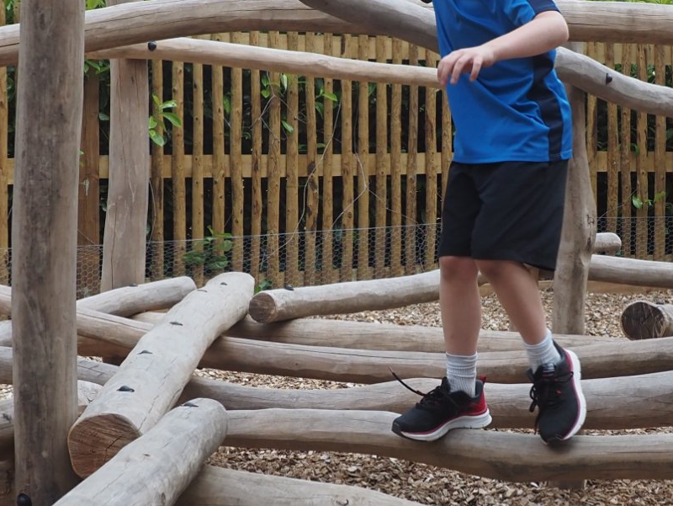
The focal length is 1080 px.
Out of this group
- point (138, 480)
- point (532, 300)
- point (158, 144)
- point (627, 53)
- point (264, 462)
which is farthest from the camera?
point (627, 53)

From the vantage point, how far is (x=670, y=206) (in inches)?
341

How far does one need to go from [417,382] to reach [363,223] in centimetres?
451

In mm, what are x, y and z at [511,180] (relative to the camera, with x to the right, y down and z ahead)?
(372, -154, 2308)

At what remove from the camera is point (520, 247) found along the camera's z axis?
2.29m

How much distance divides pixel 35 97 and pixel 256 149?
14.5 ft

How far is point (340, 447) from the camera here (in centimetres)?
246

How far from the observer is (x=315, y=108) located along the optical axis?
707 centimetres

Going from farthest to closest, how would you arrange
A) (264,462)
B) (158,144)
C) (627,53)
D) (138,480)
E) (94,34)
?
1. (627,53)
2. (158,144)
3. (264,462)
4. (94,34)
5. (138,480)

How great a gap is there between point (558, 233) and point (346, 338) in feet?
4.75

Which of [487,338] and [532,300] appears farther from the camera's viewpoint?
[487,338]

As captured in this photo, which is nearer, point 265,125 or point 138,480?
point 138,480

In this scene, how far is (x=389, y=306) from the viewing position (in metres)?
4.40

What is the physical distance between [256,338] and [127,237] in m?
0.73

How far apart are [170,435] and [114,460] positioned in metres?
0.15

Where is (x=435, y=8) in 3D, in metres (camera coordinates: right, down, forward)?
(0.23, -0.57, 2.52)

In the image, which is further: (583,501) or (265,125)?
(265,125)

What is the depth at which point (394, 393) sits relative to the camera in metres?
2.75

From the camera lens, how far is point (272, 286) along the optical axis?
6605 mm

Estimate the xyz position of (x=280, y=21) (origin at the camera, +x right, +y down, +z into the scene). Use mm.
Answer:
(-166, -686, 3172)

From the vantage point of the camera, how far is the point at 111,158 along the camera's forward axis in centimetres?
413

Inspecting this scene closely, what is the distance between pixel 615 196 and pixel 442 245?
6.08 metres

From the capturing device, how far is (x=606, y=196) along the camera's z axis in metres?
8.42
